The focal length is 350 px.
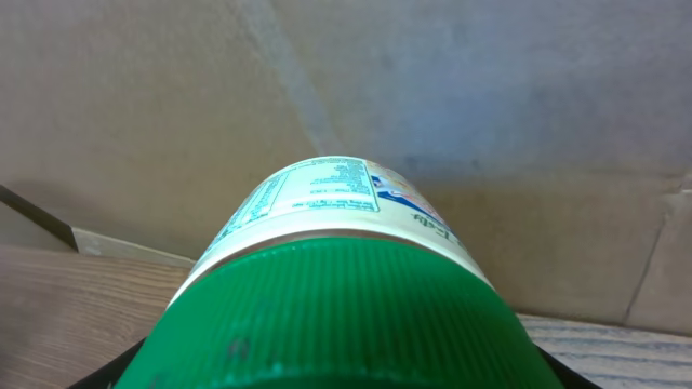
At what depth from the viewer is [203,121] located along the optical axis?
0.637 feet

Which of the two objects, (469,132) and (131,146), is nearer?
(469,132)

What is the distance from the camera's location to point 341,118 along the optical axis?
15.8 centimetres

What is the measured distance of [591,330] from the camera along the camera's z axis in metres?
0.208

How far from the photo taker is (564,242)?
171 mm

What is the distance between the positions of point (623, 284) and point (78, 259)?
60.2cm

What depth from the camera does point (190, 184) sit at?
263mm

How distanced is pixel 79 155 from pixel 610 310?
16.32 inches

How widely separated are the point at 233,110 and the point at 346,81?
0.068 m

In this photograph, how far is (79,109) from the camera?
23.7 centimetres

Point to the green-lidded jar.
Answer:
(346, 269)

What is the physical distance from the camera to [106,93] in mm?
208

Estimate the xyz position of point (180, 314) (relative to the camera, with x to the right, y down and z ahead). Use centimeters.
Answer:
(-3.0, 2.2, 6.3)

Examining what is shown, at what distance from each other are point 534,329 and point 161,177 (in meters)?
0.288

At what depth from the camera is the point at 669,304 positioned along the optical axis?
17.9 centimetres

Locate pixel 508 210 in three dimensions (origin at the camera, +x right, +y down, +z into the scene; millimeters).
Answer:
(79, 8, 167)

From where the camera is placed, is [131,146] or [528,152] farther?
[131,146]

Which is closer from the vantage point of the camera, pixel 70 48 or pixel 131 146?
pixel 70 48
